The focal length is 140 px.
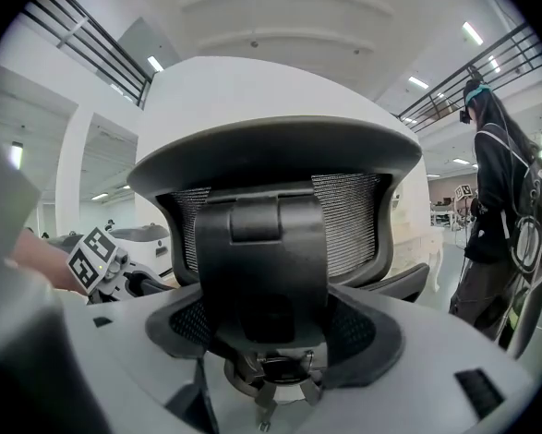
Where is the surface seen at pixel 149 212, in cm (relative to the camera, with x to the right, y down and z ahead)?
(-142.0, -4.9, 132.2)

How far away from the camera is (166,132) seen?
1.260 m

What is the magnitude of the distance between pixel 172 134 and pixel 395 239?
2479 mm

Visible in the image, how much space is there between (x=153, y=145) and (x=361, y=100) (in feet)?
8.652

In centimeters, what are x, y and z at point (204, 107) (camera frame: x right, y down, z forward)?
(-74.4, -122.5, 123.6)

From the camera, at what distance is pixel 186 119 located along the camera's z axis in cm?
124.6

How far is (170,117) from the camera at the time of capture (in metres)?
1.253

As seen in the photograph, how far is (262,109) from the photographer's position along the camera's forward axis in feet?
4.037

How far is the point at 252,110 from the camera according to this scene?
1230 millimetres

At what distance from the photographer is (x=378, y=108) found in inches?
50.42

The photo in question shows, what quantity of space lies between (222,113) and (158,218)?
134.6cm

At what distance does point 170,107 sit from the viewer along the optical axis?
4.097 feet

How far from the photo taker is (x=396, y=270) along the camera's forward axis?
3.023 feet

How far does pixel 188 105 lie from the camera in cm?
124.0

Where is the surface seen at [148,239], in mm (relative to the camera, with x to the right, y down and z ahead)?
(-974, 179, 889)
